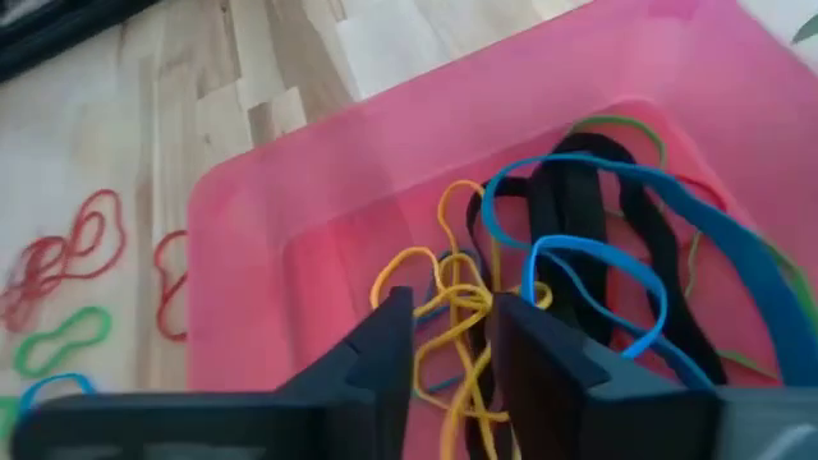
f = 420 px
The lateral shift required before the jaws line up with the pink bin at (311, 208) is 7.3 cm to the left.
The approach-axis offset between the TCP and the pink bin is 13.9 cm.
